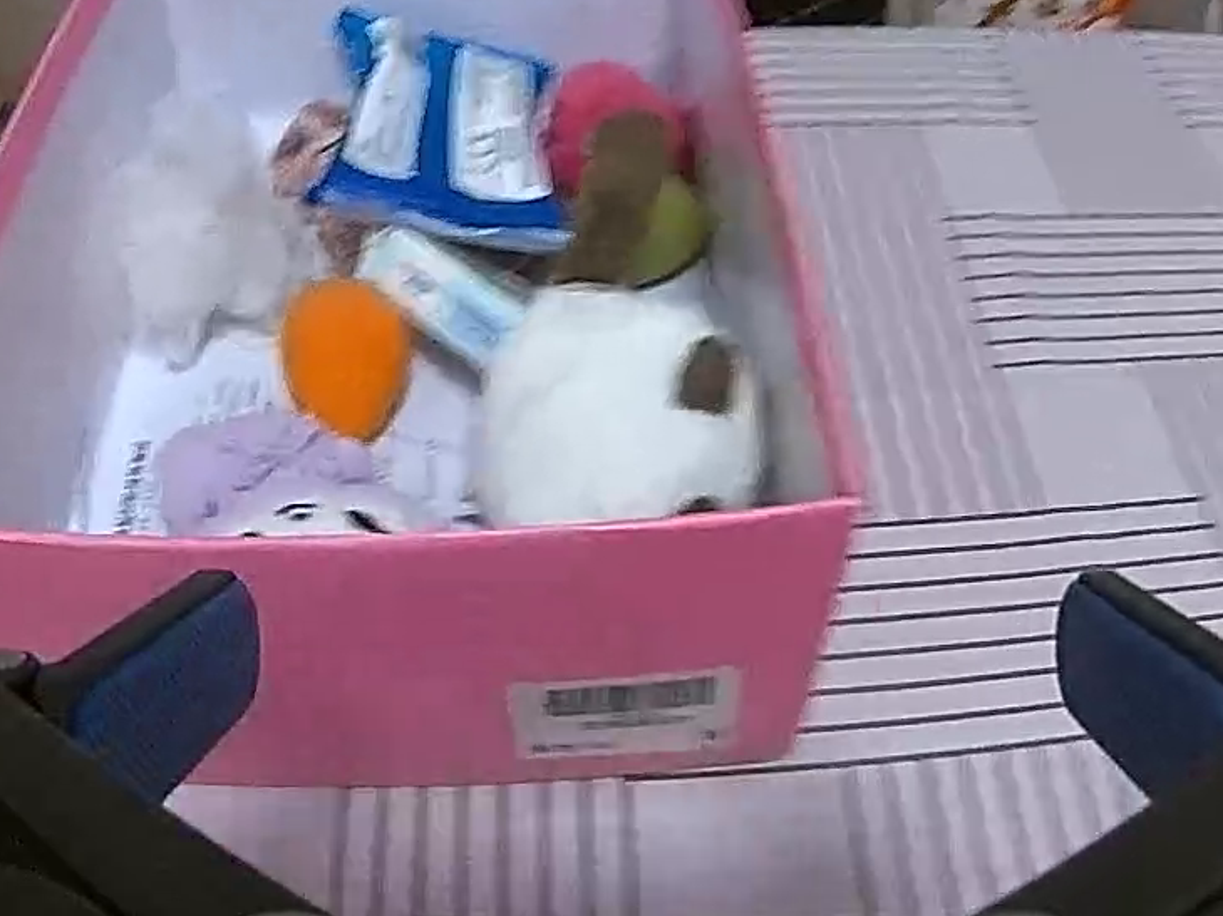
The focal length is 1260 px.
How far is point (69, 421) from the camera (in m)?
0.330
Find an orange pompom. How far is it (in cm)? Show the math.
Position in the image: (340, 335)
Endpoints: (281, 334), (408, 376)
Apparent size = √((408 − 281)² + (376 − 334)²) = 134 px
Actual size ≈ 3.9 cm
Distance = focal length × actual size ÷ apparent size = 1260 × 3.9 ÷ 134 = 36.7 cm
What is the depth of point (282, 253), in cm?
39.0
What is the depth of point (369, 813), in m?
0.278
